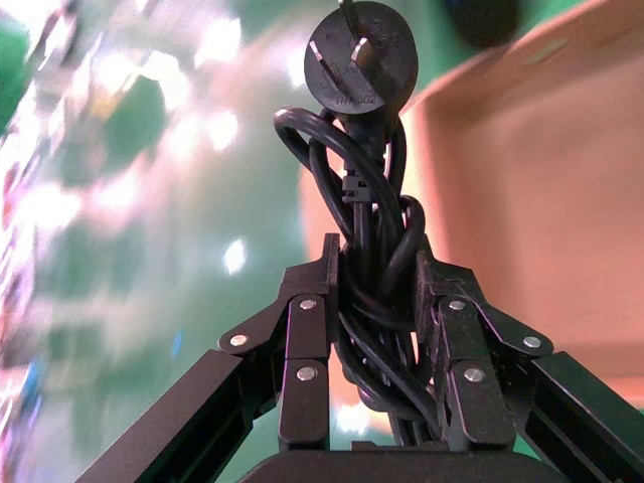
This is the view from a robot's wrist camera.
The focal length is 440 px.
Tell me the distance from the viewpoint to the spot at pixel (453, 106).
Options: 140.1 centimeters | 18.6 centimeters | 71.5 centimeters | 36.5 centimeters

36.5 centimeters

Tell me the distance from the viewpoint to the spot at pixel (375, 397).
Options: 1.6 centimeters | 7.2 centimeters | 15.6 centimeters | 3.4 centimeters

15.6 centimeters

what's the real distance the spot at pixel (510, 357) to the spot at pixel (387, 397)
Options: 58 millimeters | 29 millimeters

58 millimeters

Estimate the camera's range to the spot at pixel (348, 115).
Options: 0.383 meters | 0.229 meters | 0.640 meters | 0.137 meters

0.137 meters

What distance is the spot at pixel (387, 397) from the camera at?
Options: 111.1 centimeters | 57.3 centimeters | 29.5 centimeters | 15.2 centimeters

15.2 centimeters

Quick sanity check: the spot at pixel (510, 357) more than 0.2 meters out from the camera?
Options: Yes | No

No

